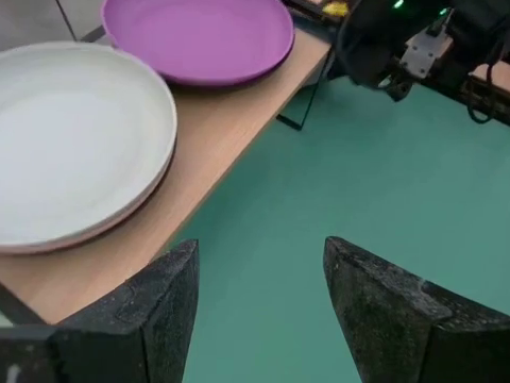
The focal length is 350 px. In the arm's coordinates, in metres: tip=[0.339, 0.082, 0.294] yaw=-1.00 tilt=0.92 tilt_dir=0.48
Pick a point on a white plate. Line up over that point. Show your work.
White plate: pixel (34, 147)
Going straight down, the gripper lands at: (216, 363)
Error right in the picture ≈ -0.160 m
Error up in the picture ≈ 0.137 m
Picture right, in the arm's axes = (cos(yaw), sin(yaw)) = (cos(-1.00), sin(-1.00)) = (0.540, -0.841)
Picture up, in the arm's axes = (-sin(yaw), cos(yaw)) = (0.841, 0.540)
Move = error right × picture right + error up × picture up = -0.160 × (0.540, -0.841) + 0.137 × (0.841, 0.540) = (0.029, 0.209) m
Goal = tip + move = (0.339, 0.082) + (0.029, 0.209) = (0.368, 0.291) m
Distance to move = √(0.029² + 0.209²) = 0.211 m
Lined up already (within 0.02 m)? 0.211 ≥ 0.02, so no
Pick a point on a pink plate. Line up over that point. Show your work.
Pink plate: pixel (210, 43)
Going straight down, the gripper lands at: (216, 363)
Error right in the picture ≈ -0.025 m
Error up in the picture ≈ 0.280 m
Picture right, in the arm's axes = (cos(yaw), sin(yaw)) = (cos(-1.00), sin(-1.00)) = (0.540, -0.841)
Picture up, in the arm's axes = (-sin(yaw), cos(yaw)) = (0.841, 0.540)
Move = error right × picture right + error up × picture up = -0.025 × (0.540, -0.841) + 0.280 × (0.841, 0.540) = (0.222, 0.172) m
Goal = tip + move = (0.339, 0.082) + (0.222, 0.172) = (0.561, 0.254) m
Distance to move = √(0.222² + 0.172²) = 0.281 m
Lined up already (within 0.02 m)? 0.281 ≥ 0.02, so no
